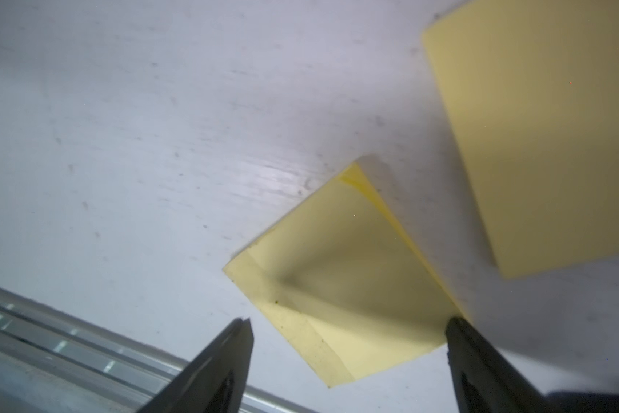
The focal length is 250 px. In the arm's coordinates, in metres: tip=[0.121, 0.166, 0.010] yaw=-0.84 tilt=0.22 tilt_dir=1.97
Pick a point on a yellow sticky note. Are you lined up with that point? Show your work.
Yellow sticky note: pixel (336, 275)
Where the gripper would land: (346, 318)
Offset right in the image ≈ -0.004 m
Offset up in the image ≈ 0.021 m
Image right, in the arm's axes = (cos(yaw), sin(yaw)) = (cos(-0.84), sin(-0.84)) = (0.667, -0.745)
Image up, in the arm's axes = (-sin(yaw), cos(yaw)) = (0.745, 0.667)
Move = offset right × image right + offset up × image up = -0.004 × (0.667, -0.745) + 0.021 × (0.745, 0.667) = (0.013, 0.017) m
New position = tip + move = (0.121, 0.166) + (0.013, 0.017) = (0.134, 0.183) m
Distance to move = √(0.013² + 0.017²) = 0.021 m
Lined up (within 0.02 m)? 0.021 ≥ 0.02, so no
